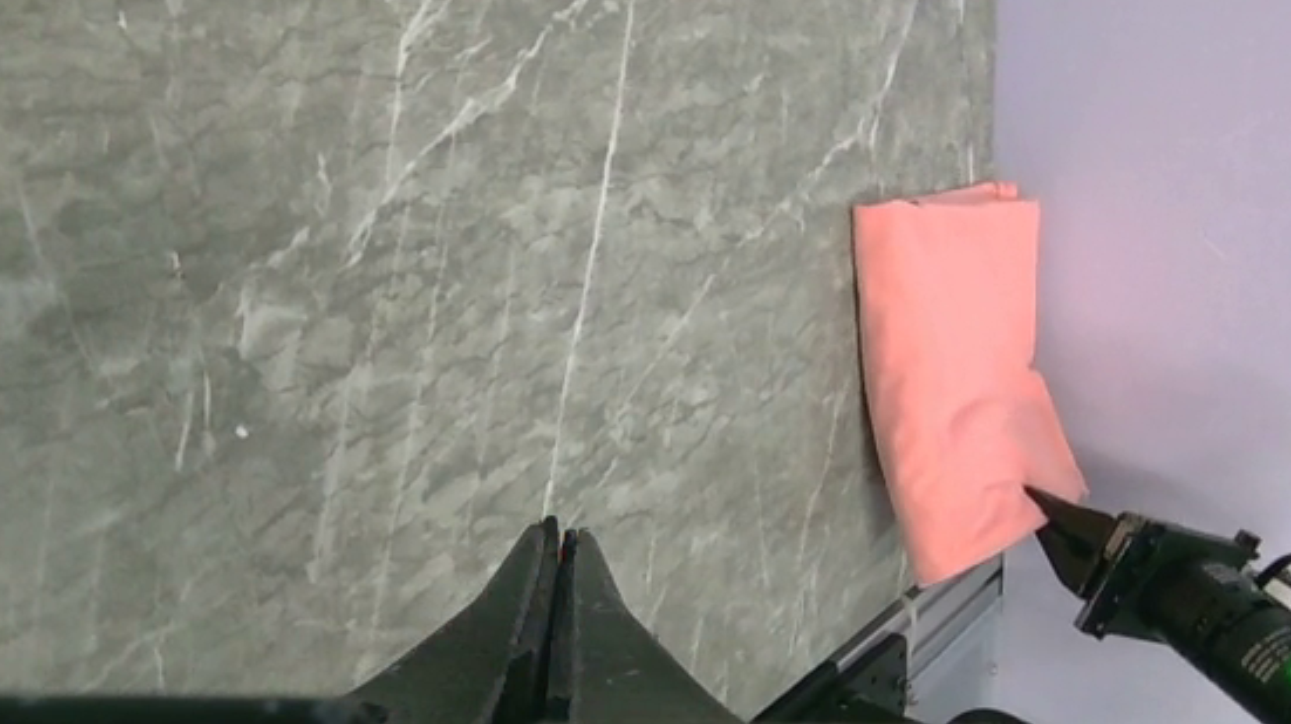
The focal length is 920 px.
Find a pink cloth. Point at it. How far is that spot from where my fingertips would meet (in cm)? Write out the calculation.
Where the fingertips would meet: at (564, 548), depth: about 14.9 cm
Pink cloth: at (945, 263), depth: about 56.4 cm
Ahead = object depth - fingertip depth = 56.4 - 14.9 = 41.5 cm
Right of the fingertips: about 21.8 cm
Down from the fingertips: about -12.6 cm
Distance = sqrt(ahead^2 + right^2 + down^2) = sqrt(41.5^2 + 21.8^2 + (-12.6)^2) = 48.5 cm
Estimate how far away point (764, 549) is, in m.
0.526
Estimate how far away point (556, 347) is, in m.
0.386
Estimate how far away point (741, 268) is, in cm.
47.0
